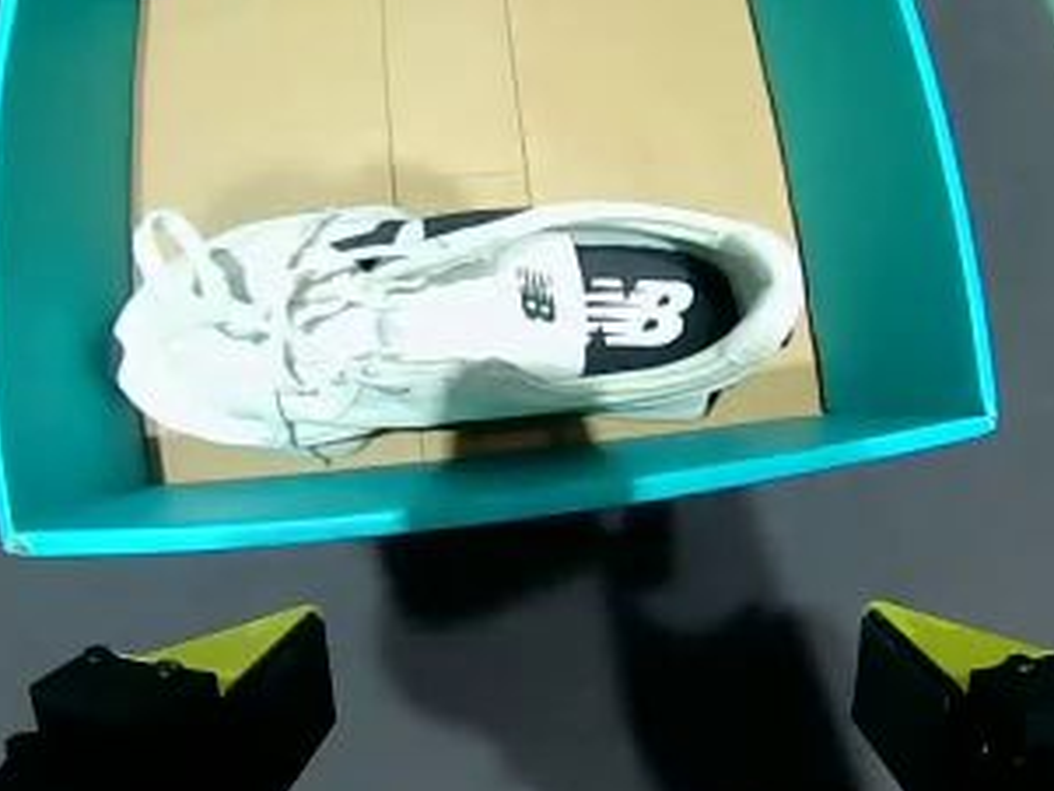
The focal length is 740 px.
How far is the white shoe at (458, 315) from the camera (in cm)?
27.3
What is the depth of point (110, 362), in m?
0.292
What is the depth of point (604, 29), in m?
0.379
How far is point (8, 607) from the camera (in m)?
0.300
